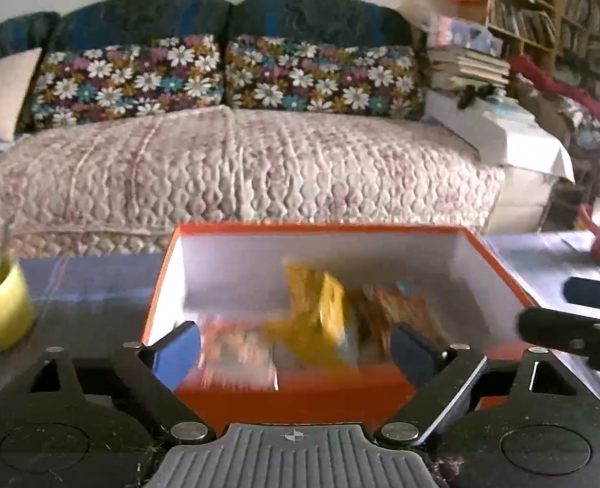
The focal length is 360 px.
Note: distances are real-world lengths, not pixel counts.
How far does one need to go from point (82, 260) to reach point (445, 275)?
436mm

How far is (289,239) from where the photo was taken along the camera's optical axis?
0.321 meters

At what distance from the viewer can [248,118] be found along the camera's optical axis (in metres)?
1.029

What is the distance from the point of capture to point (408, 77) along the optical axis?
122.9cm

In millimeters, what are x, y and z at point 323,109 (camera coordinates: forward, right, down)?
(1158, 80, -455)

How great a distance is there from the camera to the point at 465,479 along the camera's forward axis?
4.5cm

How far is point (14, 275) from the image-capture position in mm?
271

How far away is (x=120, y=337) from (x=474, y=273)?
34.7 centimetres

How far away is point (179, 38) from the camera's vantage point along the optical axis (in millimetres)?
1088

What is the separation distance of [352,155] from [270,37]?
699 mm

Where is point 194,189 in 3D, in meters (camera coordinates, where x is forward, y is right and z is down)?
(0.723, -0.221, -0.113)

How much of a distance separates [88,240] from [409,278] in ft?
2.206

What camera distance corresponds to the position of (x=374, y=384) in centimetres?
18.3

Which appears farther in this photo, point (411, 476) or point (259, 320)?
point (259, 320)

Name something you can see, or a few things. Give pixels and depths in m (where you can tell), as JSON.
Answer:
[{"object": "crumpled yellow bag", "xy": [320, 322], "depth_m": 0.272}, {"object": "bench", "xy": [90, 288], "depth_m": 0.362}, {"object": "sofa", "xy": [234, 168], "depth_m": 0.748}, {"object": "orange box", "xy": [291, 394], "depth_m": 0.179}, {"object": "orange-and-white packet", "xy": [239, 355]}]

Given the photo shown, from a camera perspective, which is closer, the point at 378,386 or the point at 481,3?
the point at 378,386

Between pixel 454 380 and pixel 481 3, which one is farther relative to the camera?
pixel 481 3

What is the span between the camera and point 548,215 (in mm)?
1174
